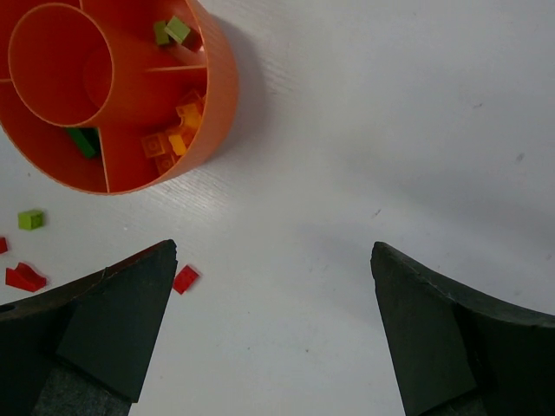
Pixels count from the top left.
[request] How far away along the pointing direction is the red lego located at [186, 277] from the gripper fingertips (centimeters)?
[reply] about 7.3 centimeters
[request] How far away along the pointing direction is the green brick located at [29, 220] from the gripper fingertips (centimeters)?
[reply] about 11.4 centimeters
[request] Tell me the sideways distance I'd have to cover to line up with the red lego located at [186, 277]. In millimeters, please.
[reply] 89 millimeters left
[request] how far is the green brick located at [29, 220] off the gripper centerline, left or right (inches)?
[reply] 9.5 inches left
